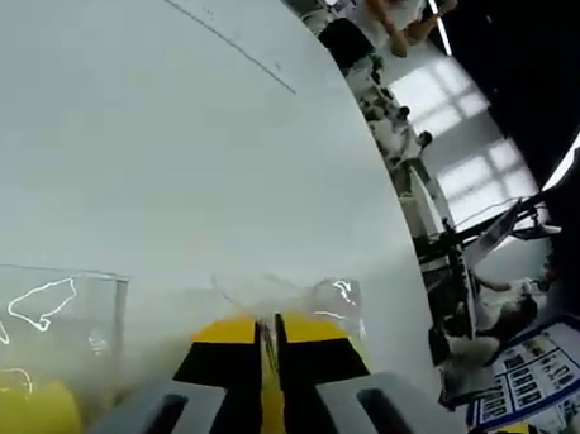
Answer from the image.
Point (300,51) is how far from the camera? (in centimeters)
Point (300,51) sits about 50.6 cm away.
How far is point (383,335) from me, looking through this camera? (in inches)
Roughly 11.2 in from the viewpoint.
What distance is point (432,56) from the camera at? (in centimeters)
423.4 cm or so.
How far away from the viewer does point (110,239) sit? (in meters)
Point (110,239) sits about 0.096 m away.
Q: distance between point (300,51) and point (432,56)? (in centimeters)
The distance is about 556.5 cm.
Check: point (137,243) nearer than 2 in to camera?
no
